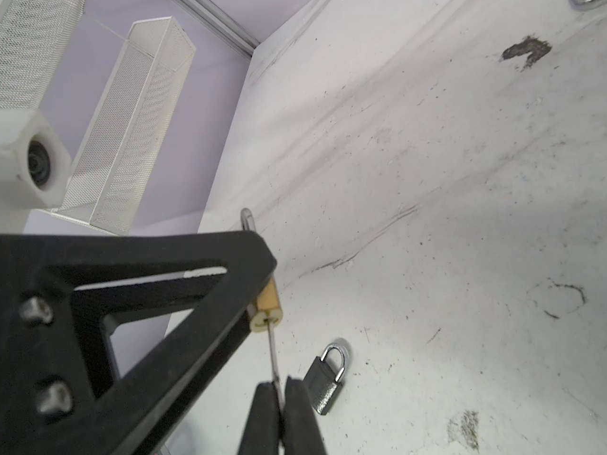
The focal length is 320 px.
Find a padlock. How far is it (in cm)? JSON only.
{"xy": [323, 383], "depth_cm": 26.3}
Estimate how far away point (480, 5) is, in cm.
28.1
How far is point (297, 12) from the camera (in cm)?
59.9
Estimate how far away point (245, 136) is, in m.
0.59
